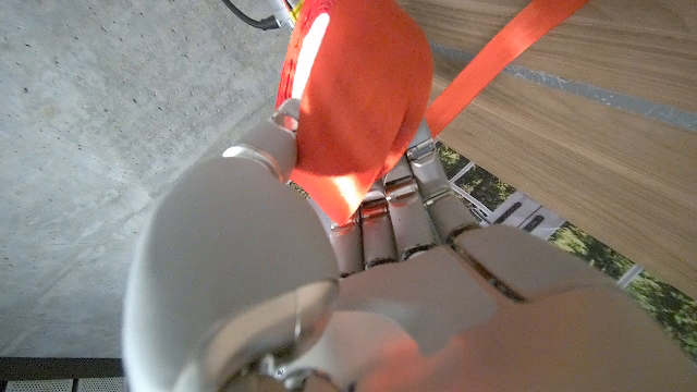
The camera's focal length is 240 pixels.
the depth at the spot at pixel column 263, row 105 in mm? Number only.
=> 863
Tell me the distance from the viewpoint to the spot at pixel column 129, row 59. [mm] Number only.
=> 621
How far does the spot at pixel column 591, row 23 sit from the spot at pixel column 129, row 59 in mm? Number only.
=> 909
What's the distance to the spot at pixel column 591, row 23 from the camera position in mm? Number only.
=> 269
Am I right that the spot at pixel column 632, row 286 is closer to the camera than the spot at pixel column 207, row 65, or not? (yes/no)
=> yes
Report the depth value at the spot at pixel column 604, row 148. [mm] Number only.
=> 341
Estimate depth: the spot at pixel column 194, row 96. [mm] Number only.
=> 739
